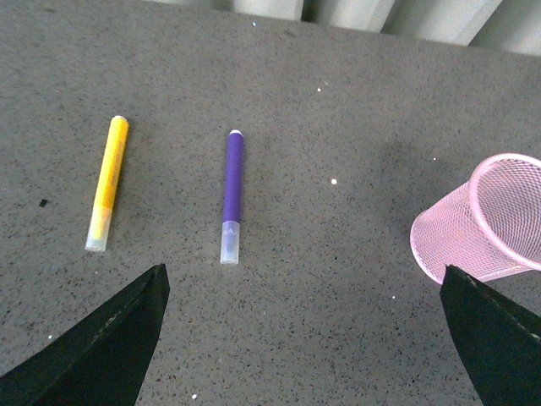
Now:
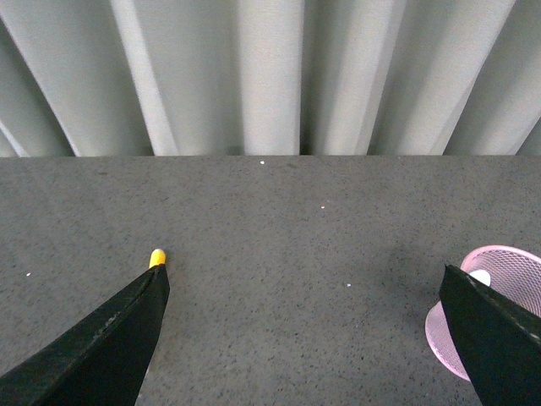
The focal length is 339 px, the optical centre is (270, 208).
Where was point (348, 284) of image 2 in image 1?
[334, 180]
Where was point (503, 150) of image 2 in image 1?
[538, 49]
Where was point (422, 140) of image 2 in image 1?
[449, 23]
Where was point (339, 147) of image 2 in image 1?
[350, 16]
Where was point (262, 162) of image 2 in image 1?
[254, 24]
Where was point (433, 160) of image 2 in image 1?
[455, 50]
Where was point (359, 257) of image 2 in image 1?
[351, 152]
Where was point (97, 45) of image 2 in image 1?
out of view
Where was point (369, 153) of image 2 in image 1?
[384, 30]
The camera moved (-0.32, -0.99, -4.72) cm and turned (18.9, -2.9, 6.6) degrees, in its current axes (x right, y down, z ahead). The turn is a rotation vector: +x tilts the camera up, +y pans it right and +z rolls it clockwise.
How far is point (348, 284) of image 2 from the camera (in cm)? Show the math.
Same point in image 1: (334, 180)
Lens distortion: small
Corrected for the turn = (334, 180) rotated by (-18.9, 2.9, -6.6) degrees = (357, 285)
Disparity in x = 357 - 348 = 9 px, too small to triangulate
Depth by eye ≈ 37.6 cm
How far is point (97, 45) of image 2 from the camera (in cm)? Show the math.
Same point in image 1: out of view, so can't triangulate
Depth by eye ≈ 42.8 cm
